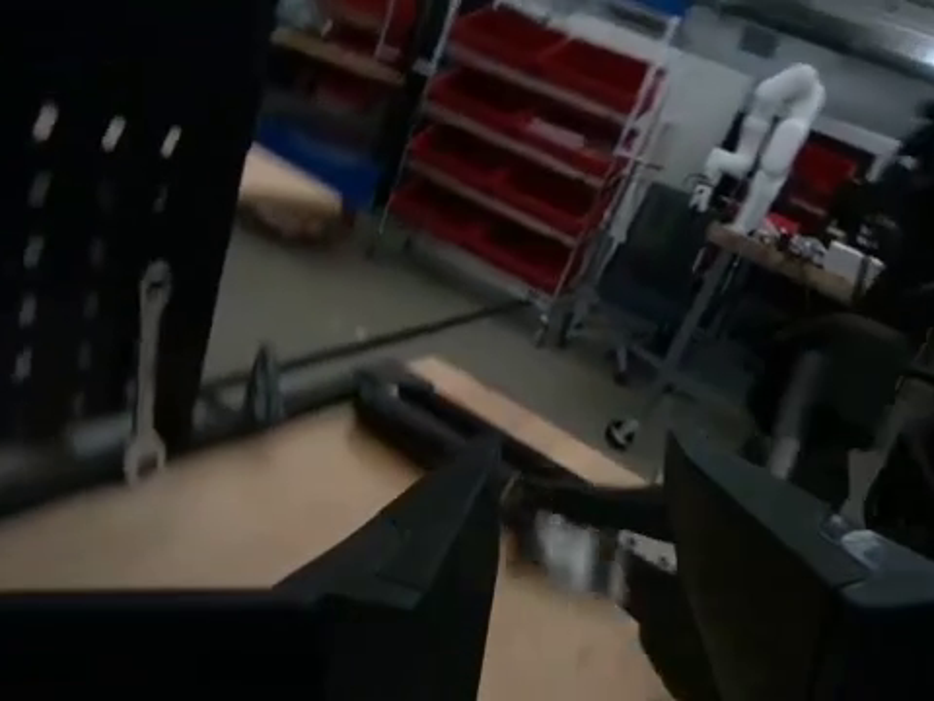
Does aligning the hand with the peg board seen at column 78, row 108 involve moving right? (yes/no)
no

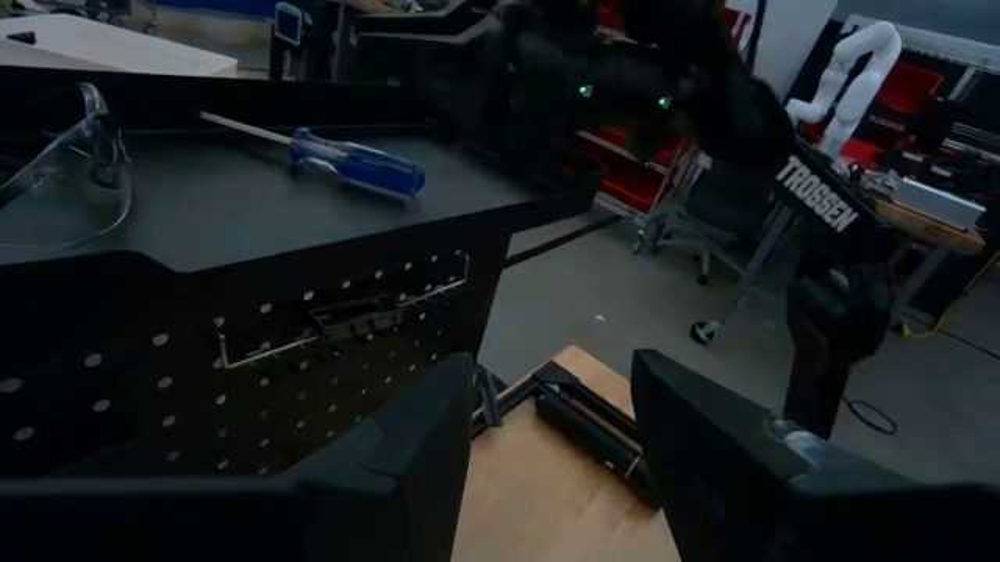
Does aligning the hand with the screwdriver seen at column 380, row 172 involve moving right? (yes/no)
no

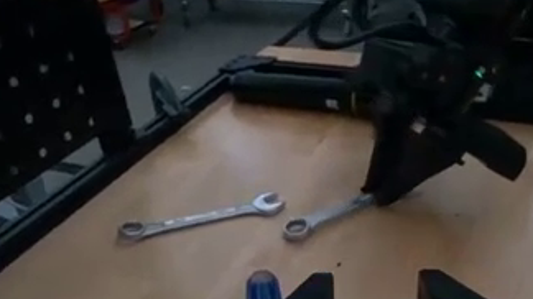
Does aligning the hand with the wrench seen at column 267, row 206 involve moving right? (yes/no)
no

